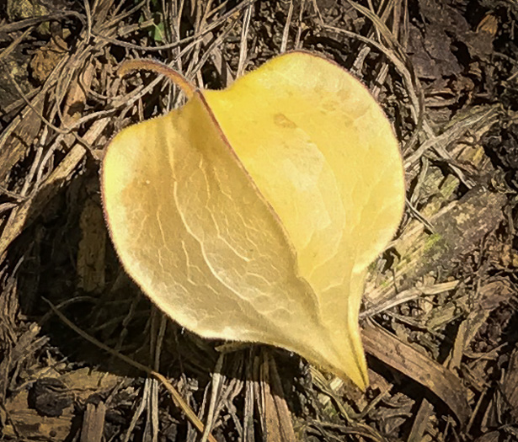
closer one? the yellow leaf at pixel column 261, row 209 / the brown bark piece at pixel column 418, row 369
The yellow leaf

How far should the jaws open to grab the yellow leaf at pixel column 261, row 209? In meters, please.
Approximately 0.050 m

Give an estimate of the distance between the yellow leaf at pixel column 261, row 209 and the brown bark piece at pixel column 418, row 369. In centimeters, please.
Approximately 6.2 cm

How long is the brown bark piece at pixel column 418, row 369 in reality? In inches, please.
Approximately 1.1 in

